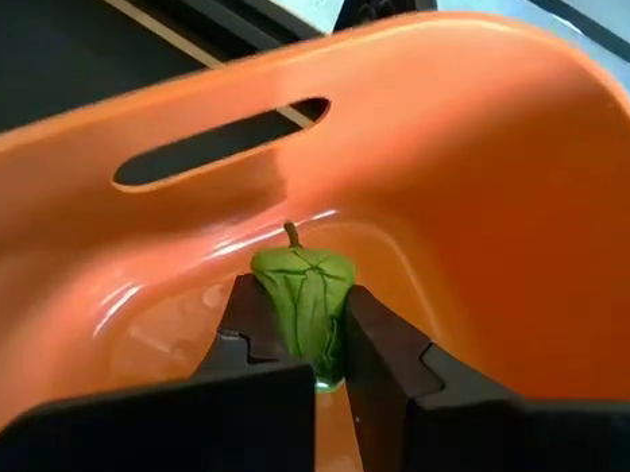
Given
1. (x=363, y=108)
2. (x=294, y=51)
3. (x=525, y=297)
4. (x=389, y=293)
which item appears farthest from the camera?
(x=389, y=293)

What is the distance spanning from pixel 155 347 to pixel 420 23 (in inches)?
4.56

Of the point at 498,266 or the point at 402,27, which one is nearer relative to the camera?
the point at 402,27

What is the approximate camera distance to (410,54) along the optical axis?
93 mm

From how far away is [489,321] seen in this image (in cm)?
14.3

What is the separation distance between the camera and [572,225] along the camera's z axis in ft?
0.360

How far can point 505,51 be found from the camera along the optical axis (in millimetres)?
95

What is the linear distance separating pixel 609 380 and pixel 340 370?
0.069 m

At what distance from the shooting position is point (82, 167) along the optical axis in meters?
0.081

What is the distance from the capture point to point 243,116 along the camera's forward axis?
0.297 feet

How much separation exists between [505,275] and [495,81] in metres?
0.058

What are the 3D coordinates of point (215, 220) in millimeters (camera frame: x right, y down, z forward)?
(-30, -5, 130)

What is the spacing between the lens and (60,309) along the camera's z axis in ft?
0.382

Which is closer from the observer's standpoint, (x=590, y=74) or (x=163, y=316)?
(x=590, y=74)

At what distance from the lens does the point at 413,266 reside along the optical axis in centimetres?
15.7

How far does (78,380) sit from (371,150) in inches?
4.30

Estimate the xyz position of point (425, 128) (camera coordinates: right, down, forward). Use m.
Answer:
(0.030, -0.029, 0.120)

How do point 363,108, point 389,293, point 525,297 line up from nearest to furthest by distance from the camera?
point 363,108 → point 525,297 → point 389,293

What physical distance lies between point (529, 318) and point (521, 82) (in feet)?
0.220

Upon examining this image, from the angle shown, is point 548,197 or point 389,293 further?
point 389,293

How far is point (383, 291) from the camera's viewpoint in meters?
0.154

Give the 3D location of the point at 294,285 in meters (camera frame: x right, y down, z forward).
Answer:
(-0.005, 0.012, 0.103)

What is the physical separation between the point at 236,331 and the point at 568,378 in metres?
0.099
